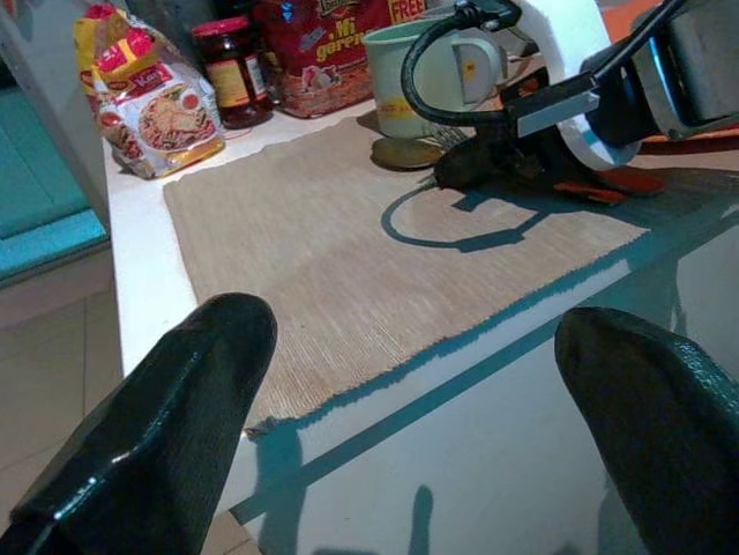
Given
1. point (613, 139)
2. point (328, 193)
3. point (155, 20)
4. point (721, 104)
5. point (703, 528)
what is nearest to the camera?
point (703, 528)

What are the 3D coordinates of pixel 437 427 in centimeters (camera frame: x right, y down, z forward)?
(3.4, 7.7, 24.9)

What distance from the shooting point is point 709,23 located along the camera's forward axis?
170 millimetres

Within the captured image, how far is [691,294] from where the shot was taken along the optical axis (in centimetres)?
32.0

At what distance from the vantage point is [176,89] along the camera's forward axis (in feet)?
1.398

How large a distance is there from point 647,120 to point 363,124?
0.935 ft

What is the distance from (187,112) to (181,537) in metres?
0.439

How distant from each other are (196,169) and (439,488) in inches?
13.58

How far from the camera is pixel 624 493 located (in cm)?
8.0

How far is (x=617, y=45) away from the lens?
0.195 m

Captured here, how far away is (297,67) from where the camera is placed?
471 mm

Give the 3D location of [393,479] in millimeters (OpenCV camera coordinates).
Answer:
(11, 107, 255)

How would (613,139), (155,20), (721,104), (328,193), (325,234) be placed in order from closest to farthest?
(721,104) < (613,139) < (325,234) < (328,193) < (155,20)

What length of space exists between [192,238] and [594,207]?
251 millimetres

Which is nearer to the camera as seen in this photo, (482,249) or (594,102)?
(594,102)

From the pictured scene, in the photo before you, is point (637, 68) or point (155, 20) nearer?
point (637, 68)

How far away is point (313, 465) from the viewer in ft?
0.699

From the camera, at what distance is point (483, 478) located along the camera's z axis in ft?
1.017

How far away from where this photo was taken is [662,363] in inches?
2.78

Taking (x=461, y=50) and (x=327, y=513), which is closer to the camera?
(x=327, y=513)

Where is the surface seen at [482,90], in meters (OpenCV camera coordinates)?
(0.086, -0.149, 0.366)

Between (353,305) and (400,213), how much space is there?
0.088 m

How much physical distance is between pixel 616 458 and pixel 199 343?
0.240 feet
